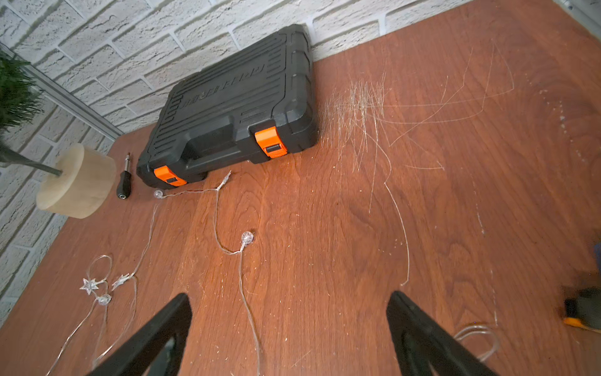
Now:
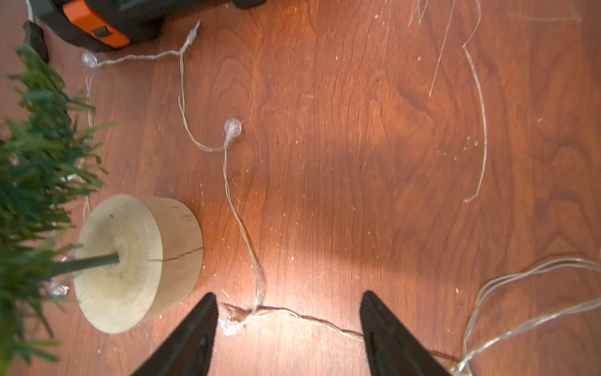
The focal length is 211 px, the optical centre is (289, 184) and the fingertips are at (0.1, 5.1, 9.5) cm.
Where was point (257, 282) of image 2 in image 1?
[258, 363]
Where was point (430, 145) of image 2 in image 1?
[373, 246]
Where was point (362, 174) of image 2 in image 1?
[332, 267]
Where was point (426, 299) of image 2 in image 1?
[385, 369]
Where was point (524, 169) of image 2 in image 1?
[433, 260]
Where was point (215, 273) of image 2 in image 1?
[226, 357]
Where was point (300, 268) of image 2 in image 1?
[291, 348]
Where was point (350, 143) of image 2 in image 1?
[323, 245]
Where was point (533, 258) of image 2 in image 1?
[453, 327]
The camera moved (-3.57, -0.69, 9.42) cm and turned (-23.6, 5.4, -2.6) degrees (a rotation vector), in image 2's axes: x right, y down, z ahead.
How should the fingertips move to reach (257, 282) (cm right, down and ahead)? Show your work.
Match in image 1: (258, 363)
Lens distortion: small, but non-square pixels can throw off triangulation
Estimated depth ≈ 18.7 cm
Right of the camera ≈ -2.9 cm
Down from the camera ≈ 8.1 cm
From the fingertips = (right, down, depth) - fingertips = (-2.9, 8.1, 18.7) - (0.1, 5.1, 9.5) = (-3.0, 3.0, 9.2) cm
If I closed now, would that point be between the fingertips? no
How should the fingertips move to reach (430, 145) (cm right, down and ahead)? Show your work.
Match in image 1: (373, 246)
Lens distortion: small
Without the rotation = (373, 246) rotated by (23.6, -5.4, 2.6) degrees = (347, 160)
Disparity in x = 347 - 430 = -83 px
Pixels from centre = 347 - 289 = 58 px
Depth = (focal length · move right - pixels from centre · move ahead) / disparity = (211 · (-3.57) - 58 · 9.42) / (-83) = (-753.27 - 546.36) / (-83) = -1299.63 / (-83) = 15.7 cm
Right of the camera ≈ 10.5 cm
Down from the camera ≈ -2.7 cm
From the fingertips = (right, down, depth) - fingertips = (10.5, -2.7, 15.7) - (0.1, 5.1, 9.5) = (10.4, -7.8, 6.2) cm
If I closed now, would that point be between the fingertips? no
